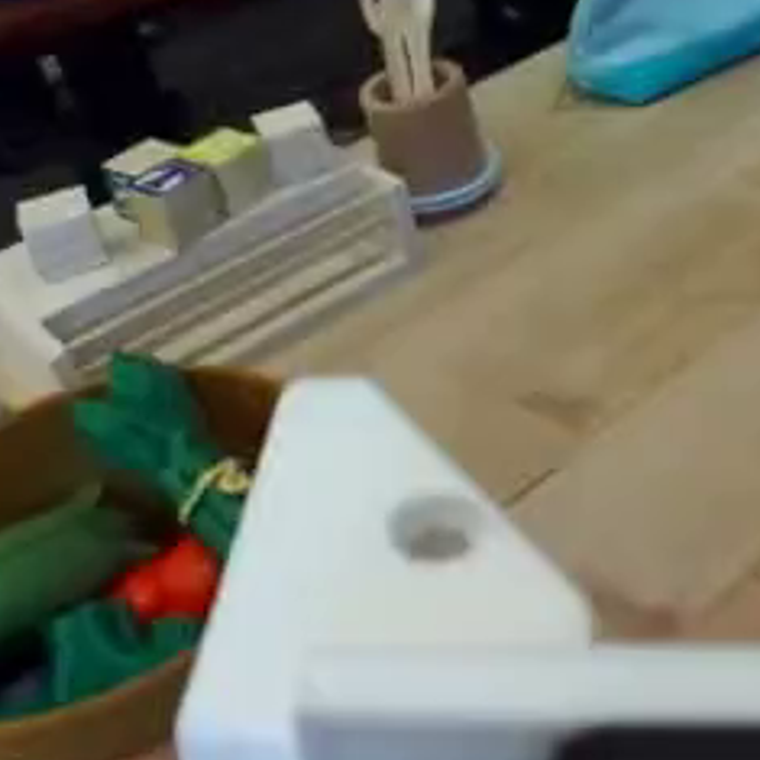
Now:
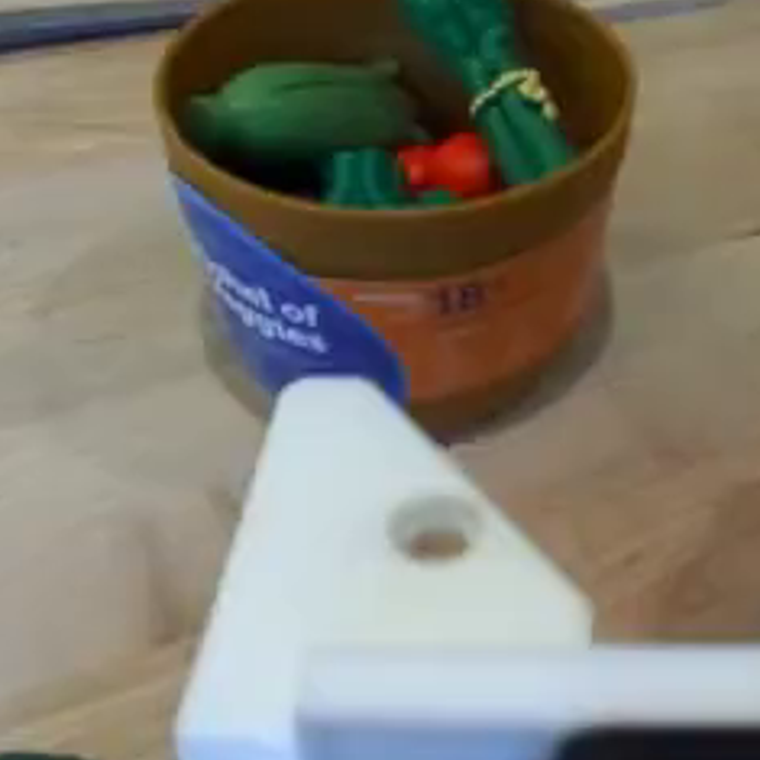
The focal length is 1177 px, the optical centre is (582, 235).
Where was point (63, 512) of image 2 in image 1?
out of view
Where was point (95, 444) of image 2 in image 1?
out of view
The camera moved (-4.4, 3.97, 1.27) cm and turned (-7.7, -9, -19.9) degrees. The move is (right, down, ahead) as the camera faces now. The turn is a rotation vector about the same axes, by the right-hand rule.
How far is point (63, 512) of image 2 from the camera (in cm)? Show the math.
Same point in image 1: out of view, so can't triangulate
Depth ≈ 33.2 cm
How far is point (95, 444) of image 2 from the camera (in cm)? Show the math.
Same point in image 1: out of view, so can't triangulate
Depth ≈ 35.1 cm
